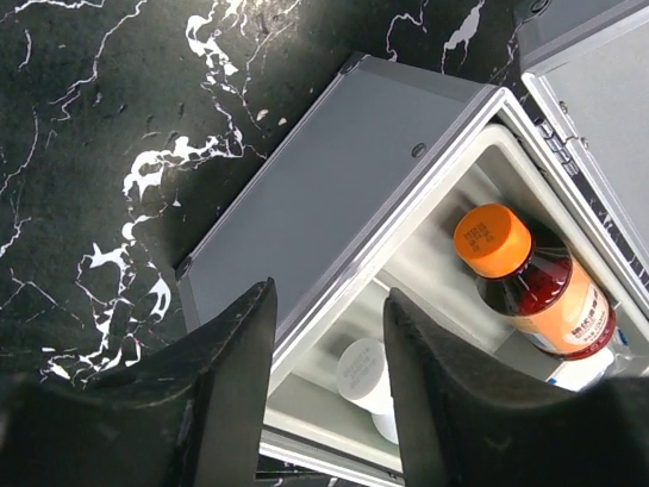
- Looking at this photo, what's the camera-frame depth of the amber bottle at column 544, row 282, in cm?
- ~19.8 cm
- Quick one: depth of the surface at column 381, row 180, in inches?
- ~6.8 in
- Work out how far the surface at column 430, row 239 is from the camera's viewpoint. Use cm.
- ~21.4 cm
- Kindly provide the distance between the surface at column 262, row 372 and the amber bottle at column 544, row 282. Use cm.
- ~13.7 cm
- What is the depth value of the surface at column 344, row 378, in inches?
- ~8.0 in
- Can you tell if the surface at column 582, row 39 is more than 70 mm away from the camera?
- Yes
